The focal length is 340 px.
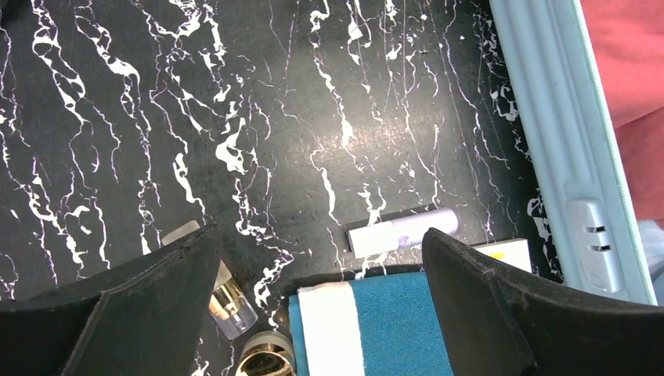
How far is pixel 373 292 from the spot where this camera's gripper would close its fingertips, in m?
0.206

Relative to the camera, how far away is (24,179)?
33.5 cm

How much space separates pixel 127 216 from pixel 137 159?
0.060m

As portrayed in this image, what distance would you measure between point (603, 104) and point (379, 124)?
0.628 ft

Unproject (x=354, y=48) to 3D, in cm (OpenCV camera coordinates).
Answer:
(3.1, -15.4, 36.4)

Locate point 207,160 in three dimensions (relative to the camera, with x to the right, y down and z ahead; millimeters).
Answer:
(-123, -32, 351)

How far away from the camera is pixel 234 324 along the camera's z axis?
325mm

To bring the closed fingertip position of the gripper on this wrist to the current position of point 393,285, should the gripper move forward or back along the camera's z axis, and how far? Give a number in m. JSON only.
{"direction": "forward", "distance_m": 0.187}

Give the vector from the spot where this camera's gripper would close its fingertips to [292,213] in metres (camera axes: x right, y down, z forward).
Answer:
(-0.033, 0.006, 0.211)

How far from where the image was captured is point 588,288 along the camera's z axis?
330 millimetres

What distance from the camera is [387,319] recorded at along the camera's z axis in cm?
33.0

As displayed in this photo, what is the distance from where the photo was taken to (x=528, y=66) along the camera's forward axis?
0.327 meters

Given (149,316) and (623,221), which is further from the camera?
(623,221)

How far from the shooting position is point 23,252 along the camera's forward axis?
0.335m

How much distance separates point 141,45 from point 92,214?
0.589 ft

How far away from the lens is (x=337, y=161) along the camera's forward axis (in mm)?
364

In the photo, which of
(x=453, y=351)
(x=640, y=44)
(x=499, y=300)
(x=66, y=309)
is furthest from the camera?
(x=640, y=44)

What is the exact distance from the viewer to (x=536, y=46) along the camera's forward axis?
1.014ft

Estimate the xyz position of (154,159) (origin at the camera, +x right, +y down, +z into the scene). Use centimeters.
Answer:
(-17.6, -3.3, 34.6)

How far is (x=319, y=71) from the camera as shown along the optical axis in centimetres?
36.1

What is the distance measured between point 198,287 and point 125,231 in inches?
10.72

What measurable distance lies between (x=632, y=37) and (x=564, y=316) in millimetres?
403

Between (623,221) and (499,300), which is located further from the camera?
(623,221)

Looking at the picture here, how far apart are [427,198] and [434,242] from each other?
25.2 cm

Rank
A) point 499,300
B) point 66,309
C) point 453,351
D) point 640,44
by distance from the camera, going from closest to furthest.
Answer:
point 66,309
point 499,300
point 453,351
point 640,44

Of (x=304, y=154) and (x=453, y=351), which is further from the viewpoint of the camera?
(x=304, y=154)

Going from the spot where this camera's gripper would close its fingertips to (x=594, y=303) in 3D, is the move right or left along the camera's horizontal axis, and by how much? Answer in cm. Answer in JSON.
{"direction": "right", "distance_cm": 5.6}
